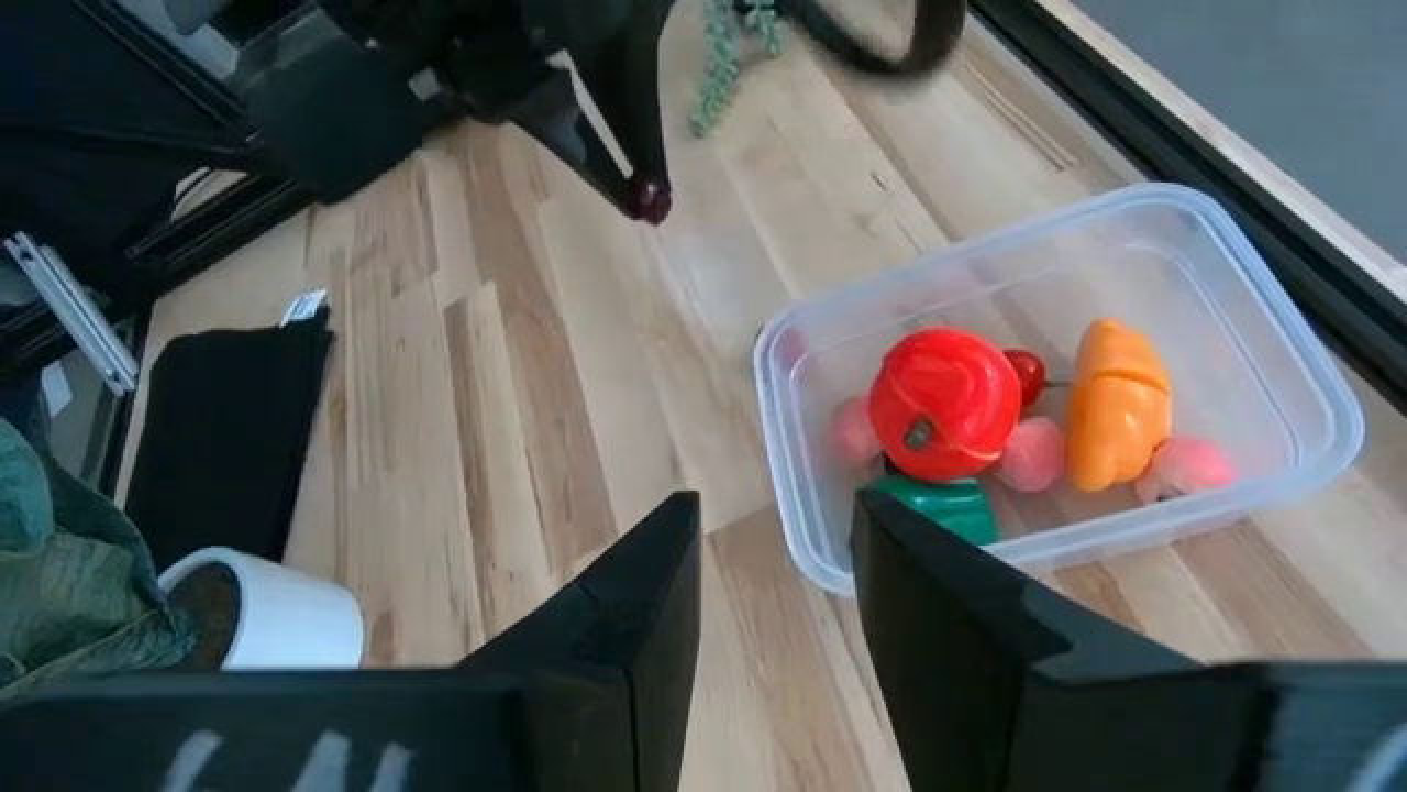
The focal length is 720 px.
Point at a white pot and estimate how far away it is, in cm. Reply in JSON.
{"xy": [300, 614], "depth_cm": 37.2}
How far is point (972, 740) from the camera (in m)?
0.067
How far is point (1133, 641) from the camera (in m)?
0.062
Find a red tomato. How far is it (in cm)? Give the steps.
Pixel: (946, 392)
Edges: (908, 474), (977, 337)
Span in the image = √((977 - 908)² + (474 - 337)²) = 153 px
Real span ≈ 5.9 cm
Distance = focal length · real span / span in the image = 720 · 5.9 / 153 = 27.8 cm
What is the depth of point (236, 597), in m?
0.357
